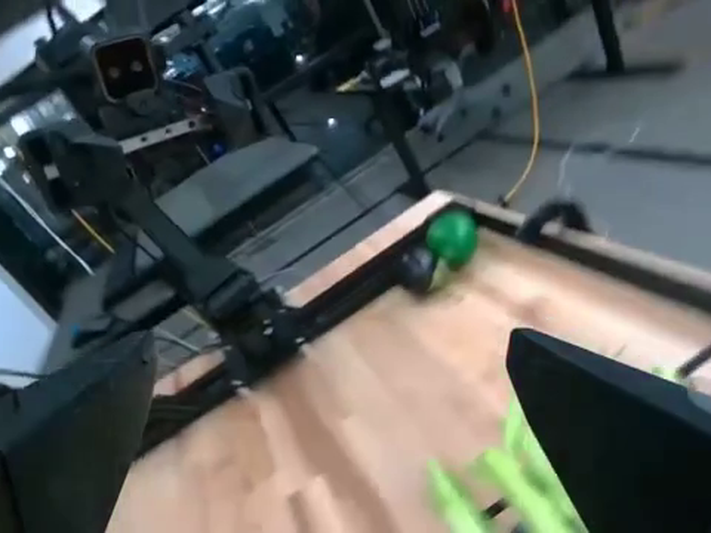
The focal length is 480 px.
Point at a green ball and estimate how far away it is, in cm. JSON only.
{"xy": [454, 231], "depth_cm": 63.2}
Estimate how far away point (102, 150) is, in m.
0.348
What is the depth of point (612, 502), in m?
0.077
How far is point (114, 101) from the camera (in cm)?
37.6
